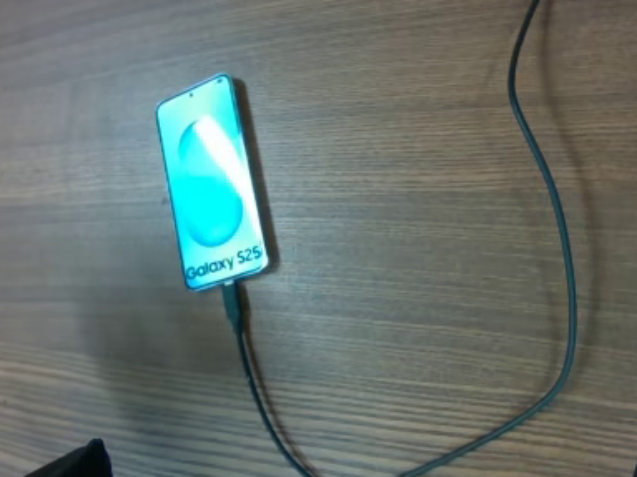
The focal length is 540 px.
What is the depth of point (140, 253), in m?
0.407
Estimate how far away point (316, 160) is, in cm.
36.2
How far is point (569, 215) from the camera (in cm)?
30.8
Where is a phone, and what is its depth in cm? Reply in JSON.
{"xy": [200, 127], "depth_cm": 38.5}
